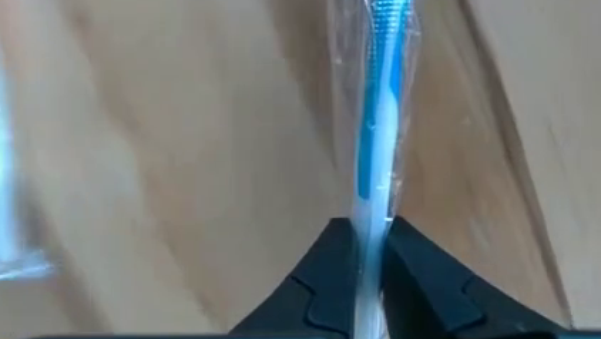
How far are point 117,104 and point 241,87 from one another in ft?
0.114

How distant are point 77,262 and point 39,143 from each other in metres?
0.038

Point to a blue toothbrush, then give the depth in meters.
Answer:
(379, 86), 0.085 meters

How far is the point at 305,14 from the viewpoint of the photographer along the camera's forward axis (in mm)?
103

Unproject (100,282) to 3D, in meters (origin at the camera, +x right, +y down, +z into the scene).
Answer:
(-0.061, 0.034, 0.144)

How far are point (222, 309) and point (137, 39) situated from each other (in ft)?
0.257

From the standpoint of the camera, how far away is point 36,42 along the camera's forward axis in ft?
0.399

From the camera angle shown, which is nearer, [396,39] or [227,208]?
[396,39]

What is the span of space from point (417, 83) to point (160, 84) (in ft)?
0.209

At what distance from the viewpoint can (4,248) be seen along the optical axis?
5.83 inches

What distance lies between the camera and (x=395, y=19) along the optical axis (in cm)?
8.2

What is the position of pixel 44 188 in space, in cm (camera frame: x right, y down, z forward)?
(-7.4, 0.5, 13.7)

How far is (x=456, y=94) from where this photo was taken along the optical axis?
0.333 feet

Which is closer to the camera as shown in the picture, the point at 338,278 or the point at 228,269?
the point at 338,278

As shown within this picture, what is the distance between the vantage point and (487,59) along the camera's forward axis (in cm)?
9.7

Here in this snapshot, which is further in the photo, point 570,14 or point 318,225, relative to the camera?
point 318,225

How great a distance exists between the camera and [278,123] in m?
0.114

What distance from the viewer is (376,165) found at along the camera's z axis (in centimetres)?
8.8
